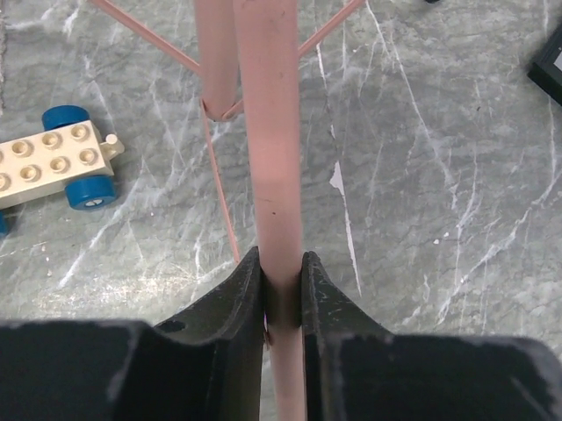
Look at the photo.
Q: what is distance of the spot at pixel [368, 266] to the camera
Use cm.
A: Roughly 27.4cm
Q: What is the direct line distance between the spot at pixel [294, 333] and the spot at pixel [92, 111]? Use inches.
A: Roughly 8.6in
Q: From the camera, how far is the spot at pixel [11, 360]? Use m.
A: Roughly 0.034m
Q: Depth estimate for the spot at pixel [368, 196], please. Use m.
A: Roughly 0.285m
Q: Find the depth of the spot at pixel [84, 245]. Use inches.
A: Roughly 9.8in
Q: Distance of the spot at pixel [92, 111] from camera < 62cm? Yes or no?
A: Yes
